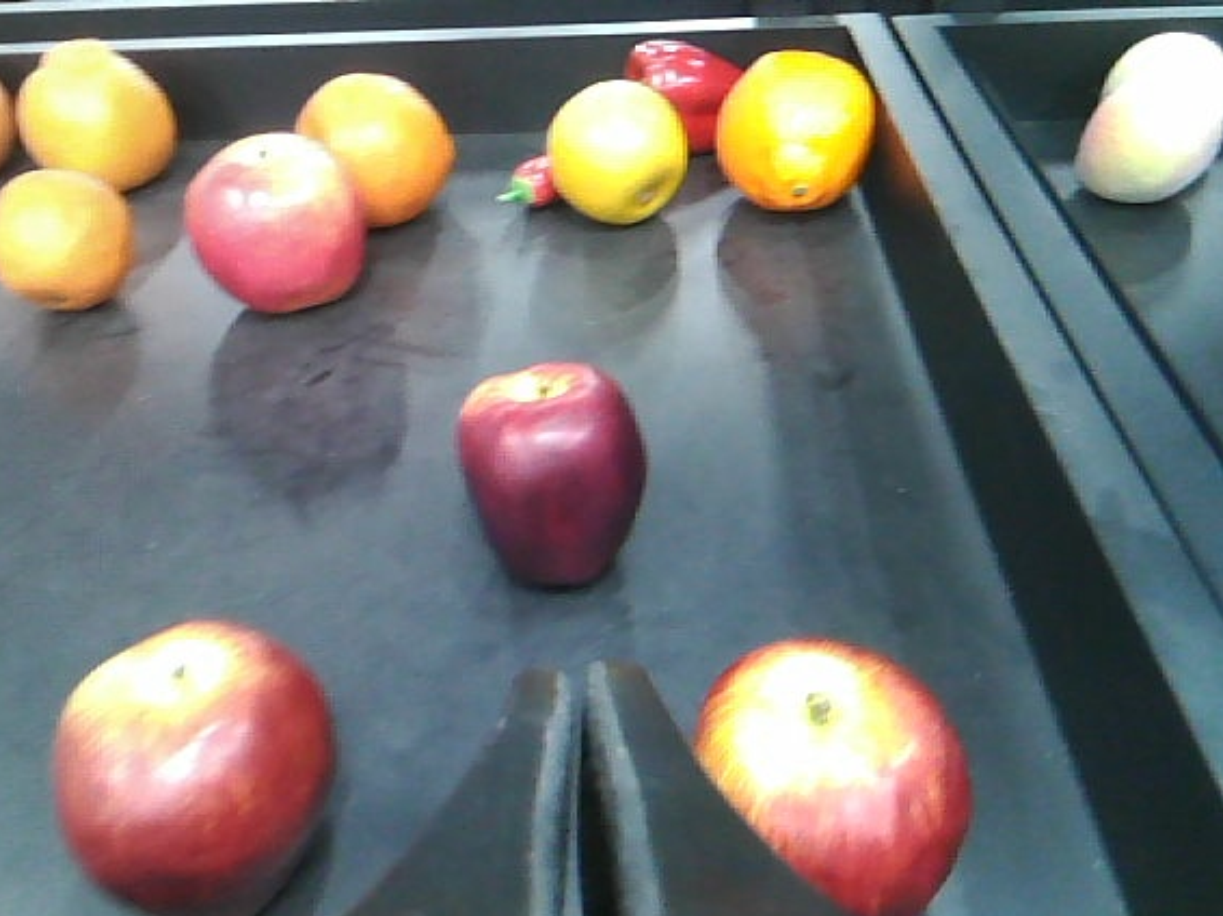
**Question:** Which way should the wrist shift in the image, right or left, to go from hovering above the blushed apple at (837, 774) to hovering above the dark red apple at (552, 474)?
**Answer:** Left.

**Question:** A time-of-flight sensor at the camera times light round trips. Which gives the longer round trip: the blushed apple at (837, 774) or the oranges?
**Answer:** The oranges.

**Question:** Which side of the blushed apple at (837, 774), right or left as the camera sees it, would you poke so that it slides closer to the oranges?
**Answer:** Right.

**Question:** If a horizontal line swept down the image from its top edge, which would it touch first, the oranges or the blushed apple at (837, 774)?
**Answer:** The oranges.

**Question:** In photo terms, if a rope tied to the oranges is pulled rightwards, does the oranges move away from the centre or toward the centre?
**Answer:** Toward the centre.

